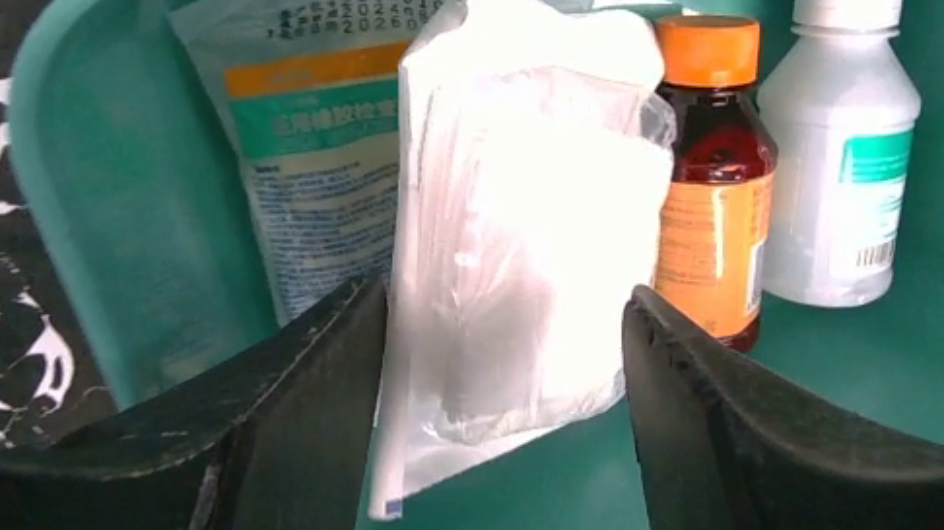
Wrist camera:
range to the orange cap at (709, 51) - 20.1 centimeters
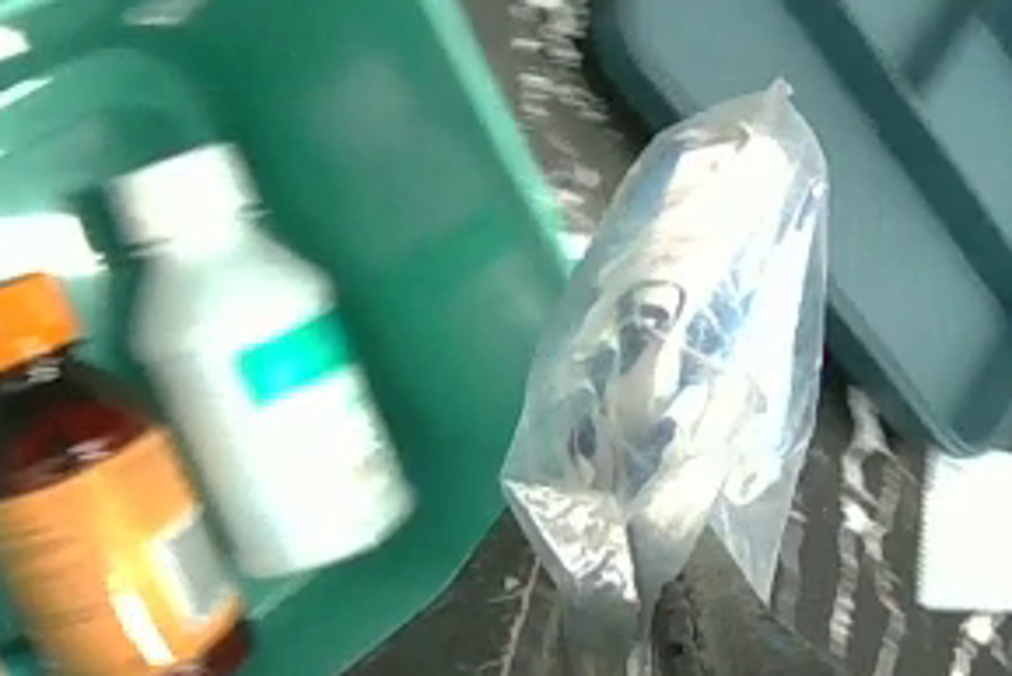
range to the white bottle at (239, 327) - 30.8 centimeters
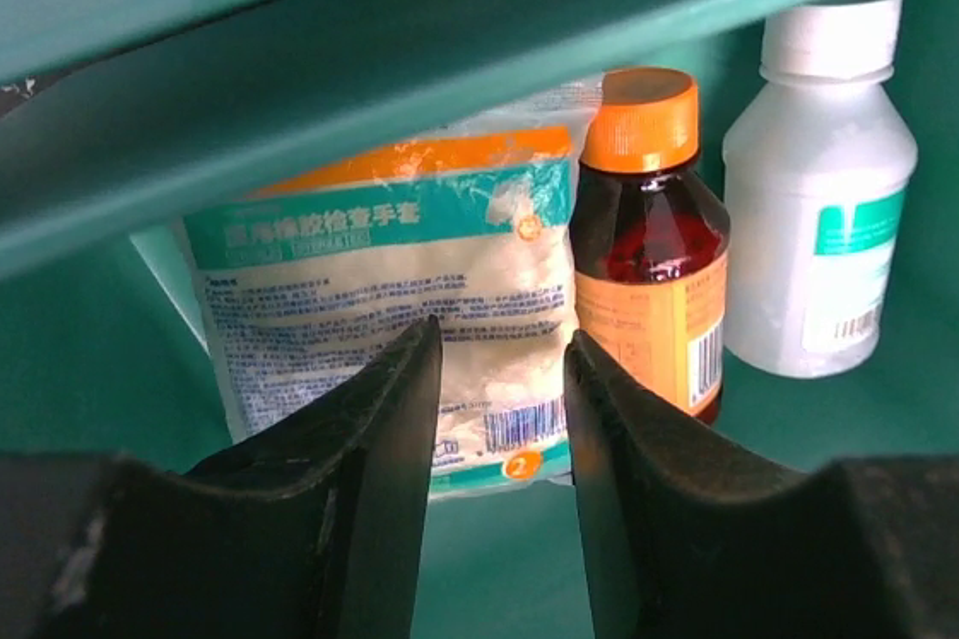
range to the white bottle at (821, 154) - 15.8 centimeters
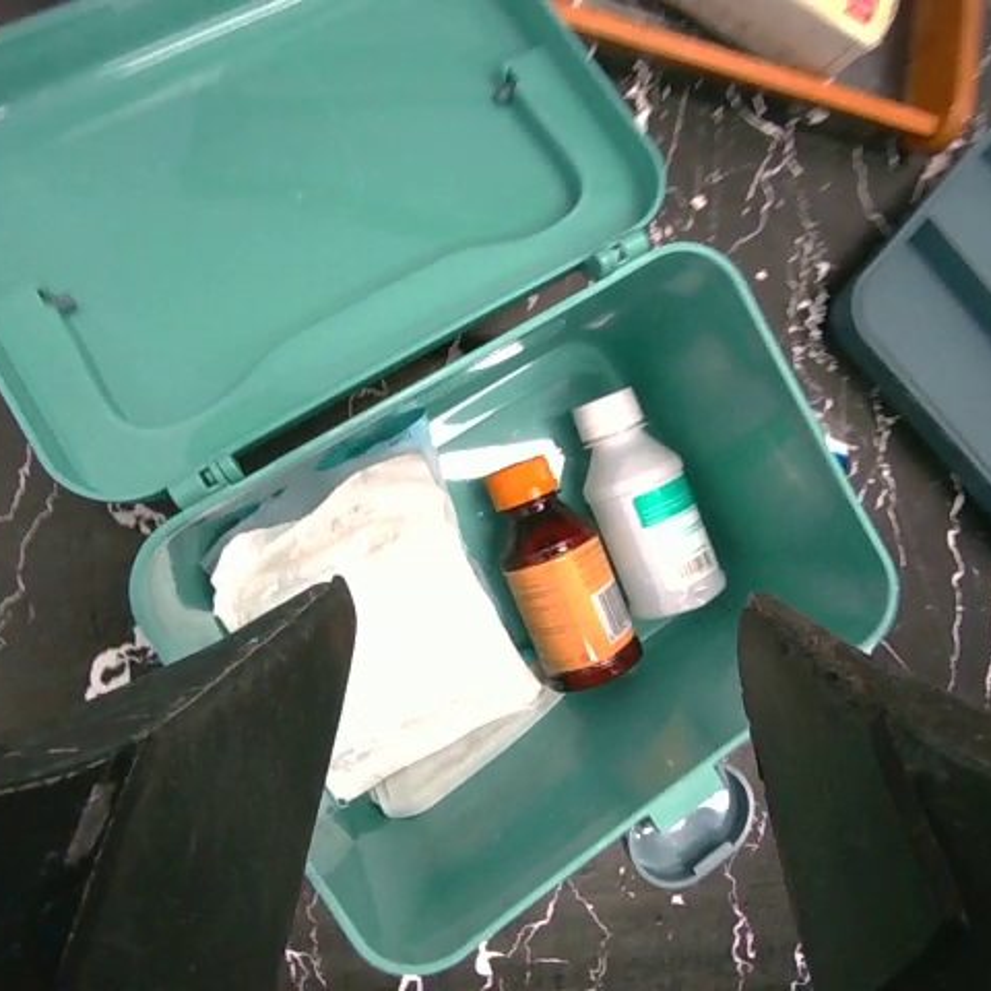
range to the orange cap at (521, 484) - 33.8 centimeters
